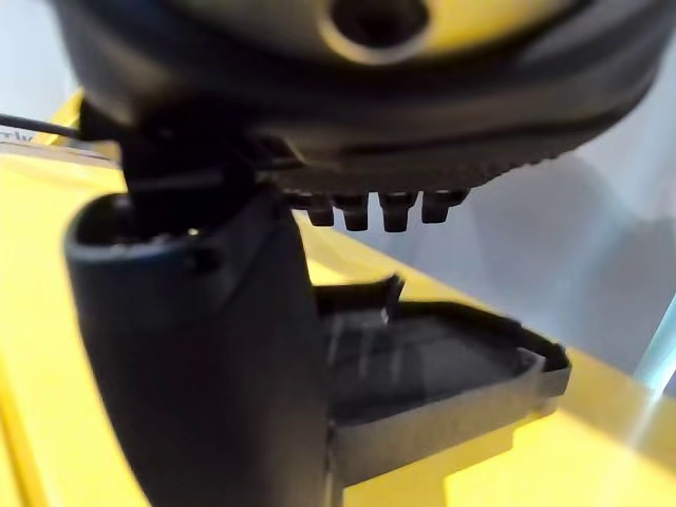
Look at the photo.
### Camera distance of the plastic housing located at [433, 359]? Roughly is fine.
8 inches

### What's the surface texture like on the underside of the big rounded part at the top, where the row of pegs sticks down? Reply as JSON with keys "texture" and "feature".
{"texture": "bumpy, ridged", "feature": "row of short dark pegs"}

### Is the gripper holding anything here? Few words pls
nothing clearly held

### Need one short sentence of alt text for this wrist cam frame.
Close-up of dark mechanical parts and a shallow tray-like piece over a bright yellow surface.

